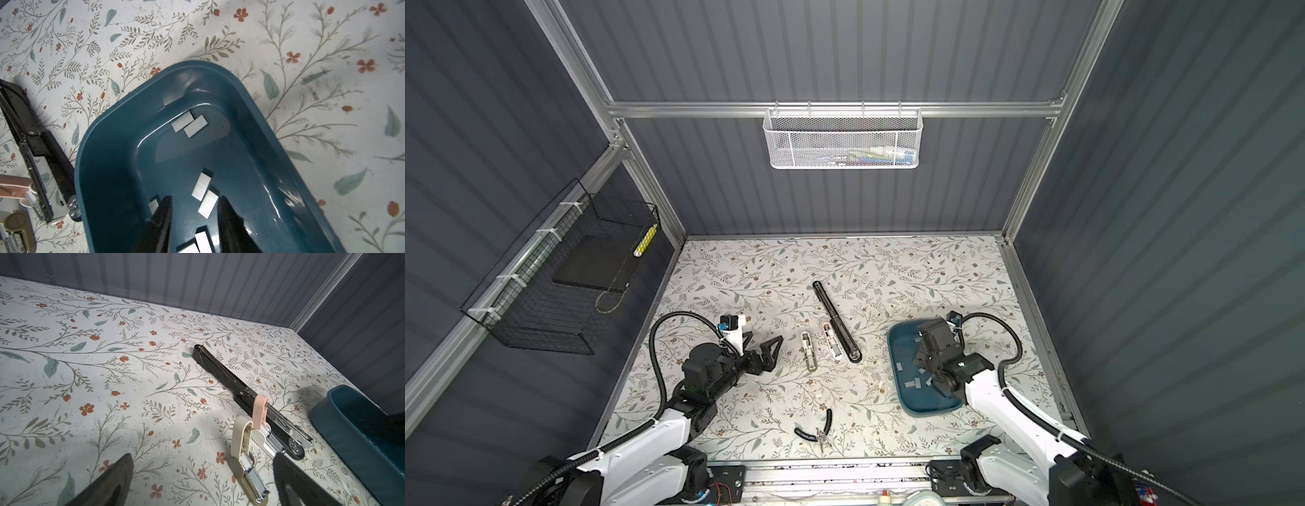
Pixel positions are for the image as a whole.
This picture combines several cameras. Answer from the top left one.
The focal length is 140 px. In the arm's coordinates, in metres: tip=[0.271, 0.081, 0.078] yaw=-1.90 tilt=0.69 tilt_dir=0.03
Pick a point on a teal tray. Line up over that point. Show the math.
Teal tray: pixel (98, 153)
Going straight down, the gripper lands at: (209, 183)
Error right in the image ≈ -0.104 m
Error up in the image ≈ 0.031 m
Image right, in the arm's axes = (cos(yaw), sin(yaw)) = (cos(-1.90), sin(-1.90)) = (-0.323, -0.946)
Image up, in the arm's axes = (-sin(yaw), cos(yaw)) = (0.946, -0.323)
Move = error right × image right + error up × image up = -0.104 × (-0.323, -0.946) + 0.031 × (0.946, -0.323) = (0.063, 0.088) m
Goal = tip + move = (0.271, 0.081) + (0.063, 0.088) = (0.334, 0.169) m
Distance to move = √(0.063² + 0.088²) = 0.108 m
Lined up already (within 0.02 m)? 0.108 ≥ 0.02, so no
